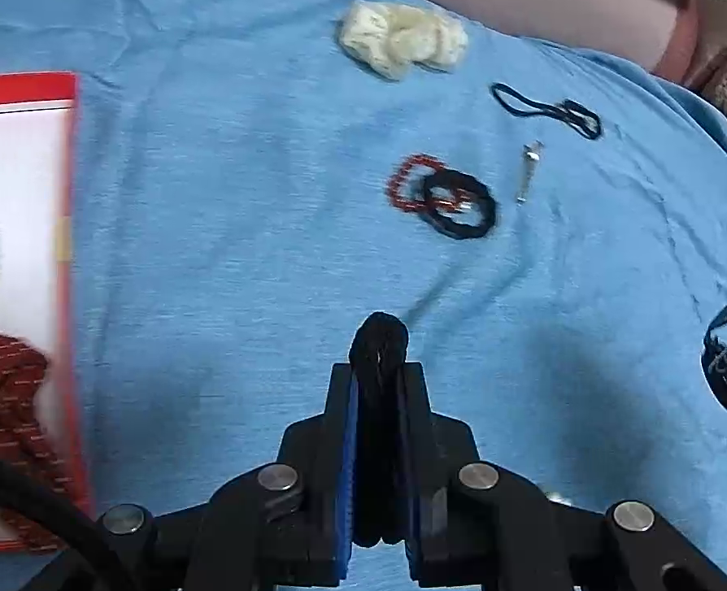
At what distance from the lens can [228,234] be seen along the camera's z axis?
0.273m

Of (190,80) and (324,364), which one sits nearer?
(324,364)

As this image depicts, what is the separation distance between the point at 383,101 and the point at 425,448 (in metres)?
0.345

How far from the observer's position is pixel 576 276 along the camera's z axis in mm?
360

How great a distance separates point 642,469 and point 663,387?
0.078 metres

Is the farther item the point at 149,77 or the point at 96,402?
the point at 149,77

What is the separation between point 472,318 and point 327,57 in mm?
249

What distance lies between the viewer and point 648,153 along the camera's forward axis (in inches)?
19.61

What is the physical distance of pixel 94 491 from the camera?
0.185m

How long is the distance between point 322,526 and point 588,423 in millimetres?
269

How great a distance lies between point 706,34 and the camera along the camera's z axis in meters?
0.635

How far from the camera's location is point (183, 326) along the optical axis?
238mm

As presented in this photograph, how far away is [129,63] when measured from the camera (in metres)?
0.311

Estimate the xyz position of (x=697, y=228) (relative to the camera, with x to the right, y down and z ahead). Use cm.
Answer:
(36.0, -6.5, 44.9)

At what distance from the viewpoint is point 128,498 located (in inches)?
7.42

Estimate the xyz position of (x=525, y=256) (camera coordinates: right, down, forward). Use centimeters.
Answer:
(11.7, -2.7, 34.8)

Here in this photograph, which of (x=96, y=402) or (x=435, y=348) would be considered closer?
(x=96, y=402)

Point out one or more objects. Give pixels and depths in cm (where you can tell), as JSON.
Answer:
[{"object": "blue cloth", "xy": [237, 128], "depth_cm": 31.2}, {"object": "black hair tie", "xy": [380, 348]}, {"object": "small silver clip", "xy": [527, 171], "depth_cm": 40.3}, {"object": "red bead bracelet", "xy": [411, 185]}, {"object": "cream scrunchie", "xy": [403, 35], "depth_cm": 39.2}]
